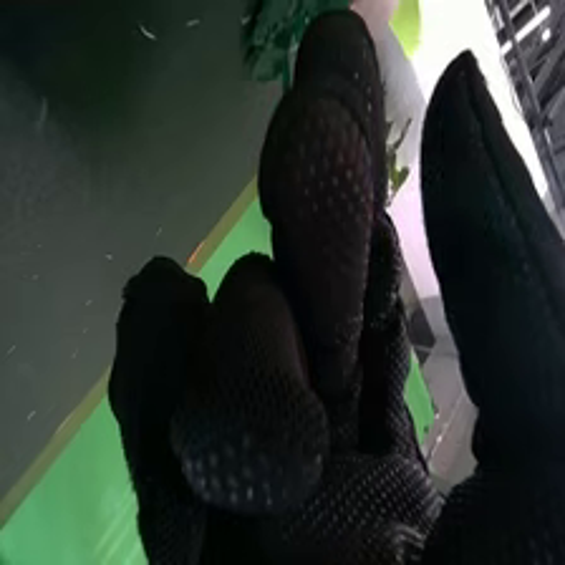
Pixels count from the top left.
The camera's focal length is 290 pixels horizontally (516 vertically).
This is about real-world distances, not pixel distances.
Going straight from pixel (x=223, y=223) to pixel (x=402, y=87) covers 8 feet.
Comparing pixel (x=223, y=223) with pixel (x=402, y=87), the nearer to the camera is pixel (x=223, y=223).
Along the camera's viewing axis, pixel (x=387, y=69) is 8 feet out.
